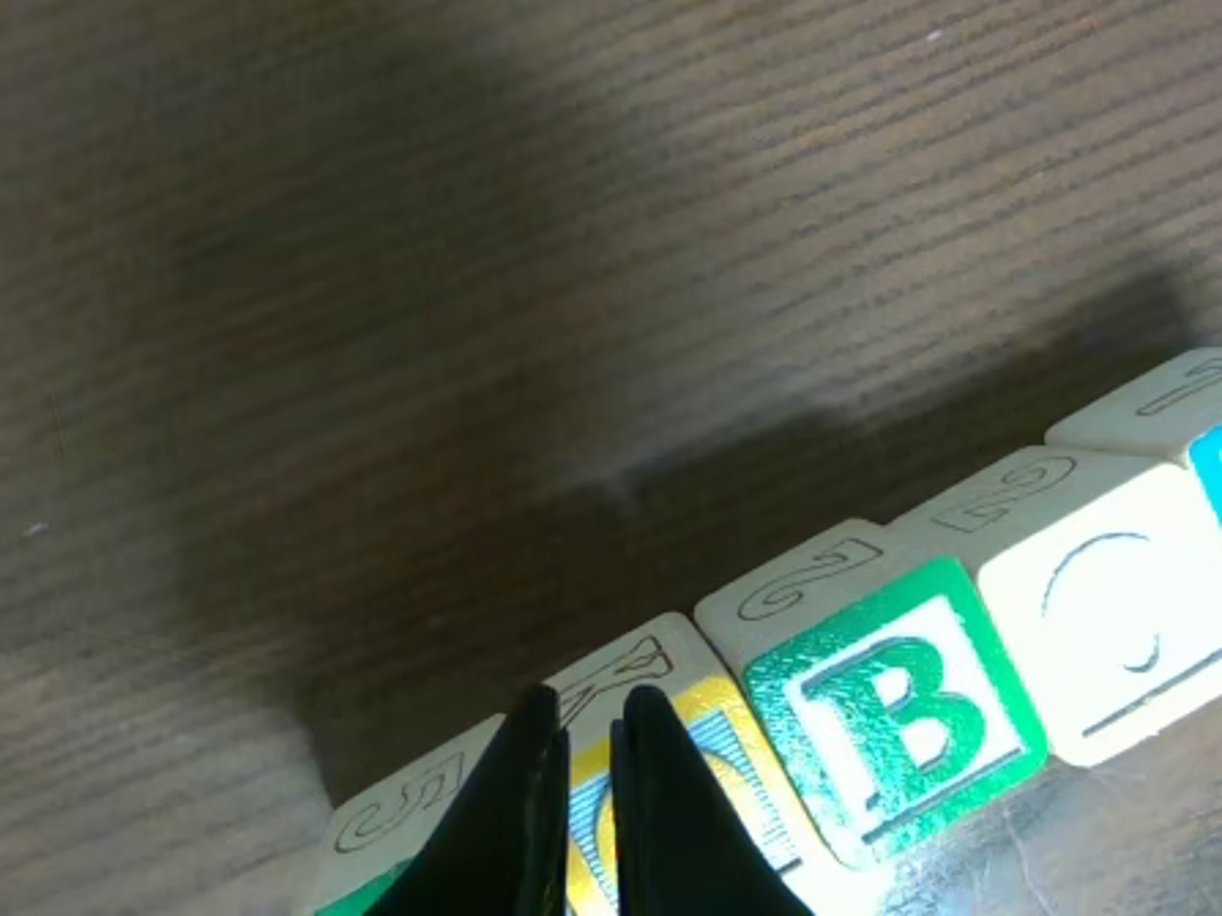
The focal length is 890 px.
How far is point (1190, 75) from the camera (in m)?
0.136
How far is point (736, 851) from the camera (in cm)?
6.4
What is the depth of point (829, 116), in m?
0.132
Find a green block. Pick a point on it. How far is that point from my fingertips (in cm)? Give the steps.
Where the fingertips would meet: at (574, 739), depth ≈ 9.5 cm
Green block: at (889, 698), depth ≈ 10.6 cm
Ahead = object depth - fingertip depth = 10.6 - 9.5 = 1.1 cm
Right of the fingertips ≈ 3.8 cm
Down from the fingertips ≈ -0.1 cm
Distance = sqrt(ahead^2 + right^2 + down^2) = sqrt(1.1^2 + 3.8^2 + (-0.1)^2) = 4.0 cm
